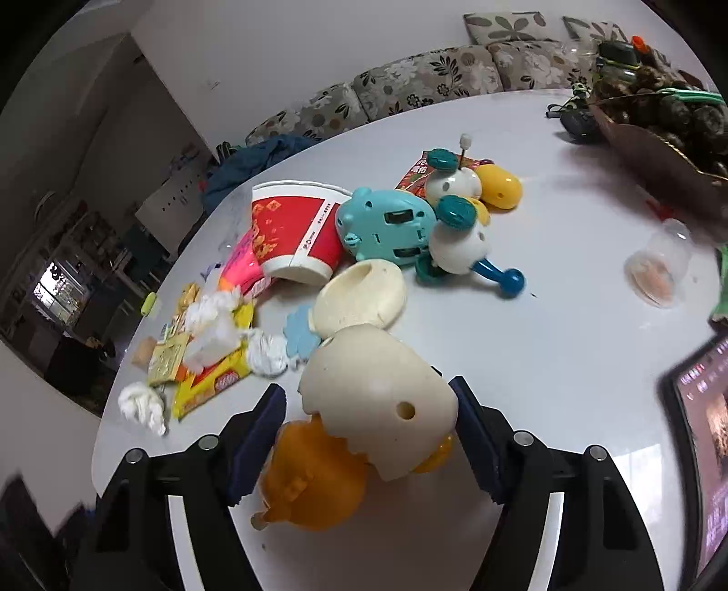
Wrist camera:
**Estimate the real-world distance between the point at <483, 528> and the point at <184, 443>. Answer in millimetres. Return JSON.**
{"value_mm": 224}

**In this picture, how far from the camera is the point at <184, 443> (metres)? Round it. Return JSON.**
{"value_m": 0.18}

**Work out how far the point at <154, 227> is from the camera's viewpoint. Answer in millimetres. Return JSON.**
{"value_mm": 2287}

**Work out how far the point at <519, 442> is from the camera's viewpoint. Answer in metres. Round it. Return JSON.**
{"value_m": 0.07}

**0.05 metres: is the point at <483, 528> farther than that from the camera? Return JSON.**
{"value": true}

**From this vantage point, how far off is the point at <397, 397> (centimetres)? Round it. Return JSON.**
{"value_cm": 8}

